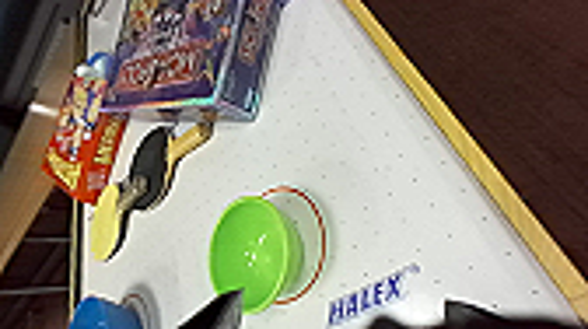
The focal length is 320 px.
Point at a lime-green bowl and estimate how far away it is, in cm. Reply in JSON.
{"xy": [257, 246], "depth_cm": 35.4}
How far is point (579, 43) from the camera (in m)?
0.820
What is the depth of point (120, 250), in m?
0.590
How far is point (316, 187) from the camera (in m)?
0.329
